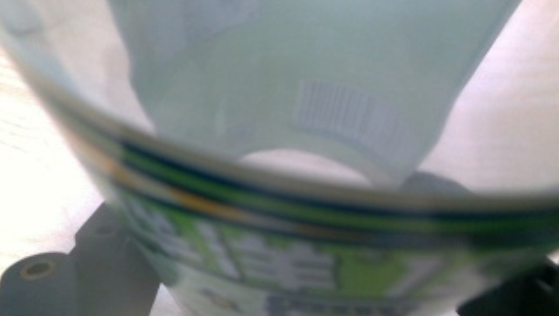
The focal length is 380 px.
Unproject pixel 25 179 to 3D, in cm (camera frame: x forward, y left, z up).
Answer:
(14.5, 10.1, -0.9)

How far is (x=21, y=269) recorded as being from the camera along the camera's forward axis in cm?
6.0

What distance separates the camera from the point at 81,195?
0.462 ft

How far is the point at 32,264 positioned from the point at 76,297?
13 mm

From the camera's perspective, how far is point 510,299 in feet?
0.246

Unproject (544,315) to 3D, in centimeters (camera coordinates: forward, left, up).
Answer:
(7.0, -4.7, -2.8)

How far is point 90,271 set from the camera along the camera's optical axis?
0.223 ft

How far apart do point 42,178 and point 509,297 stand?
0.512 feet

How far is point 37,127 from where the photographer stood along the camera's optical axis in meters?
0.160

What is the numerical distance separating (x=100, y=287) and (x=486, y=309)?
0.074 metres

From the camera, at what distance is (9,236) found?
5.17 inches

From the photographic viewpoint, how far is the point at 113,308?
6.9cm

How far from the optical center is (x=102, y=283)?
68 millimetres

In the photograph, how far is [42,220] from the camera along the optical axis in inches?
5.32

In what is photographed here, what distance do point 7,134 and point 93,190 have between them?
0.054 metres

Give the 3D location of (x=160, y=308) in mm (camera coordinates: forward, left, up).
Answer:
(120, 39, -48)
